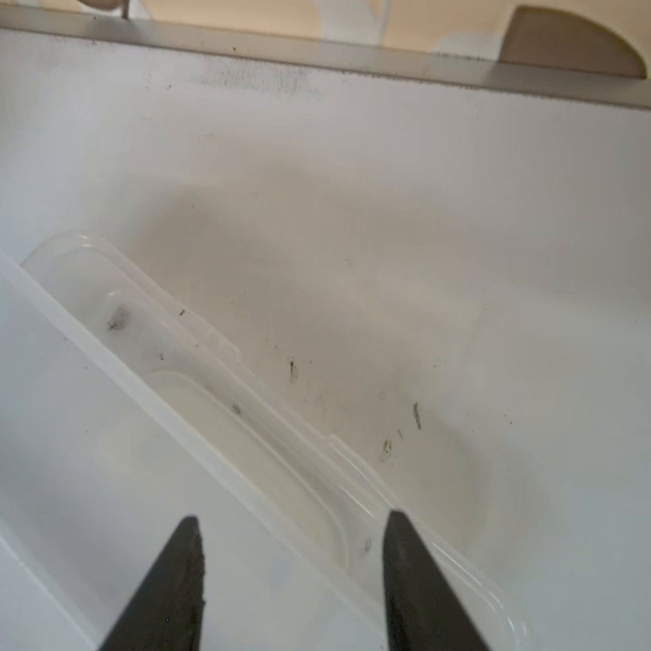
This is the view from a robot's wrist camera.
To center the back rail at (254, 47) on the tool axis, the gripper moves 2 centimetres left and 9 centimetres up.
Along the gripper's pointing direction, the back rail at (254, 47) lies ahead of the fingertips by 29 centimetres.
